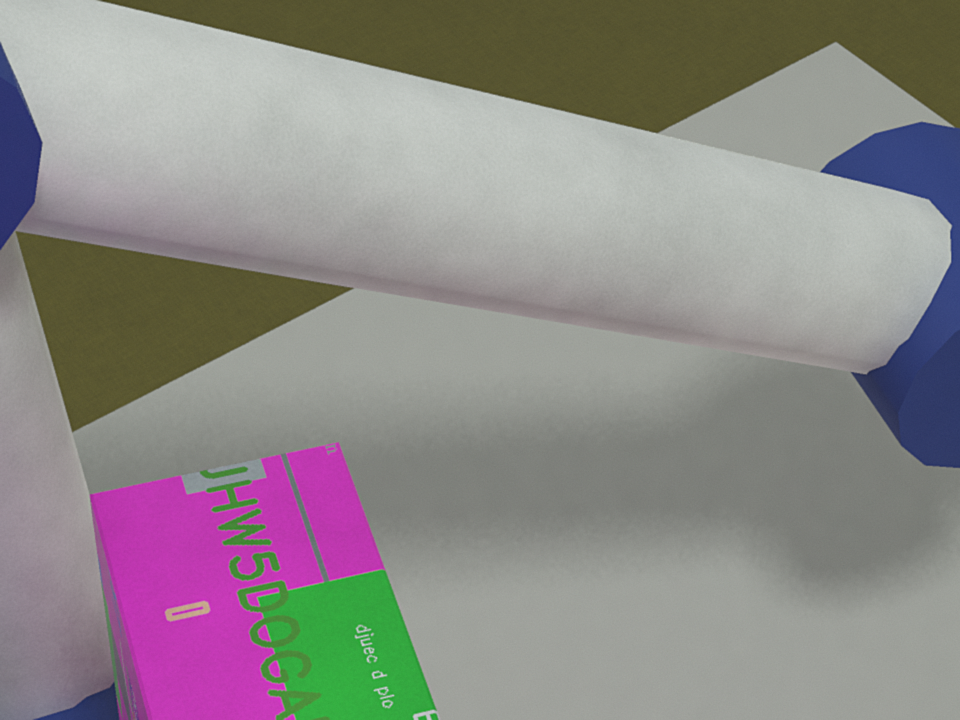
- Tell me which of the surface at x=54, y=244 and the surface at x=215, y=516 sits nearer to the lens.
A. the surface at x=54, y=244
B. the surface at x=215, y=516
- B. the surface at x=215, y=516
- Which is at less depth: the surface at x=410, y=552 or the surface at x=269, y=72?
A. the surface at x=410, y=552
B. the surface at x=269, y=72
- B. the surface at x=269, y=72
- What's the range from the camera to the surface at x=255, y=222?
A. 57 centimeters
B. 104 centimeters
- A. 57 centimeters
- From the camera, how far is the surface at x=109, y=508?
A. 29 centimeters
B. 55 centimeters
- B. 55 centimeters
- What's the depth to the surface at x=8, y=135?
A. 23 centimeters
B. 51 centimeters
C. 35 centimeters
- B. 51 centimeters
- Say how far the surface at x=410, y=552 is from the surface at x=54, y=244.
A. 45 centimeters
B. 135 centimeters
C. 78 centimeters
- B. 135 centimeters
